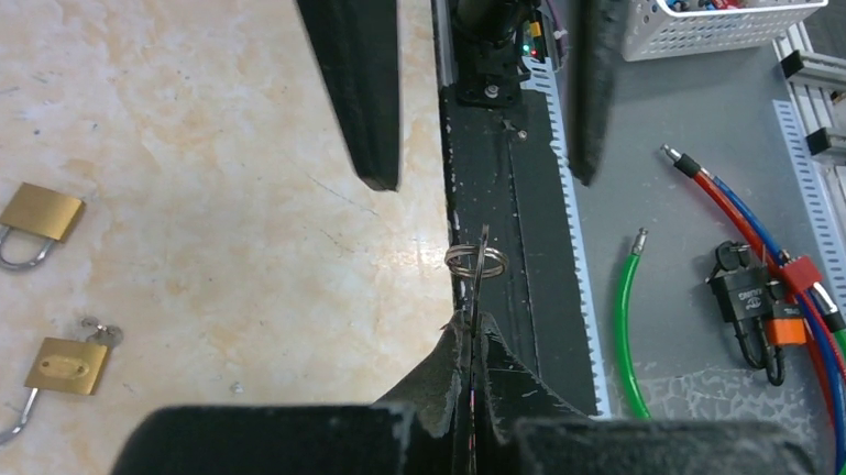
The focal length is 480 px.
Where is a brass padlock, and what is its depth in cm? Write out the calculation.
Pixel: (42, 211)
Opposite edges: (5, 268), (56, 192)
Size in the image = sqrt((56 - 5)^2 + (268 - 192)^2) = 92 px
Actual size ≈ 5.7 cm
Depth = focal length * actual size / size in the image = 480 * 5.7 / 92 = 29.7 cm
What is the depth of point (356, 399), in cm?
35.7
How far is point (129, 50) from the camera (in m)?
0.378
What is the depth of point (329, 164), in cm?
40.6
